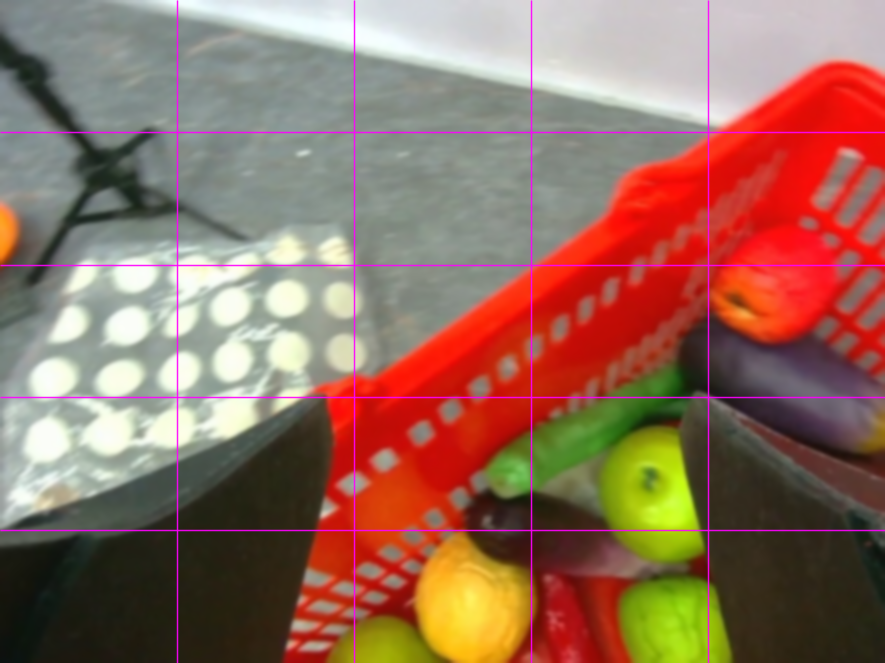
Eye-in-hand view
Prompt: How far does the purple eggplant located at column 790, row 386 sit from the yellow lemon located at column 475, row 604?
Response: 22.6 centimeters

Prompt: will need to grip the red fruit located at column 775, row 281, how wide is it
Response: 6.9 centimeters

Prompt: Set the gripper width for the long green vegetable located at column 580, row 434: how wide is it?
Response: 2.9 centimeters

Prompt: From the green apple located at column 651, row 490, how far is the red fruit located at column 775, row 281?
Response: 13.3 centimeters

